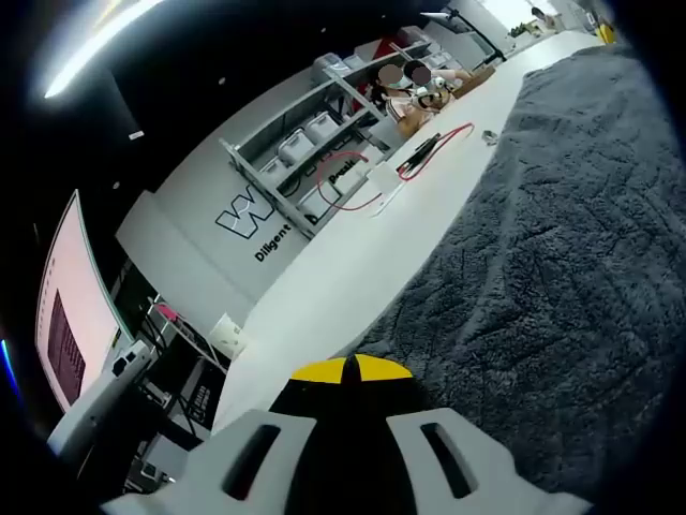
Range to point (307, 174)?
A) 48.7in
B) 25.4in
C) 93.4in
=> C
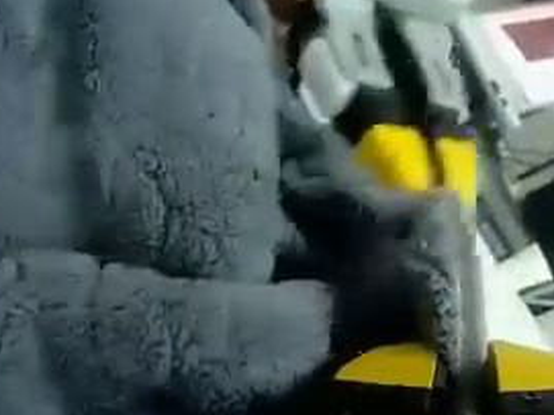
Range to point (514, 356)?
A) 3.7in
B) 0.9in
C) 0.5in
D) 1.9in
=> A
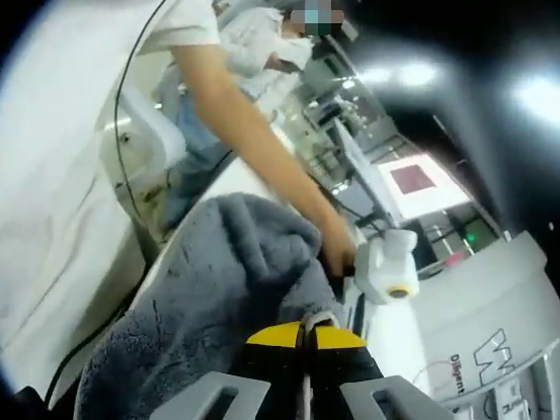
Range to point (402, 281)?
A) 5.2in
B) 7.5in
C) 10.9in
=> B
